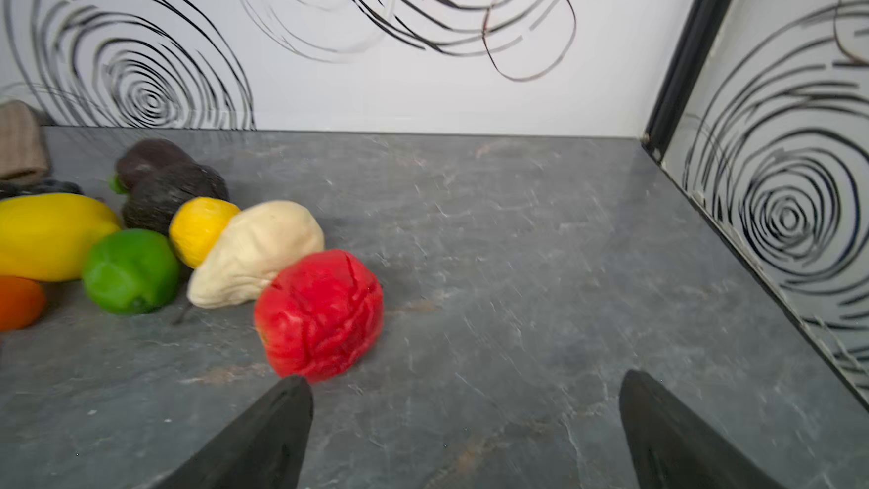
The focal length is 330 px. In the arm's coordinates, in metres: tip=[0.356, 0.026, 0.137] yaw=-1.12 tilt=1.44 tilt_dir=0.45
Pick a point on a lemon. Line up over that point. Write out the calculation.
Lemon: pixel (202, 217)
Spot straight below the gripper: below the image
Gap right in the image ≈ -0.200 m
Gap up in the image ≈ 0.160 m
Image right, in the arm's axes = (cos(yaw), sin(yaw)) = (cos(-1.12), sin(-1.12)) = (0.436, -0.900)
Image up, in the arm's axes = (-sin(yaw), cos(yaw)) = (0.900, 0.436)
Move = gap right * image right + gap up * image up = -0.200 * (0.436, -0.900) + 0.160 * (0.900, 0.436) = (0.057, 0.250) m
Goal = tip + move = (0.356, 0.026) + (0.057, 0.250) = (0.413, 0.276) m
Distance to move = sqrt(0.057^2 + 0.250^2) = 0.256 m
Lined up before the move (within 0.02 m)? 0.256 >= 0.02, so no
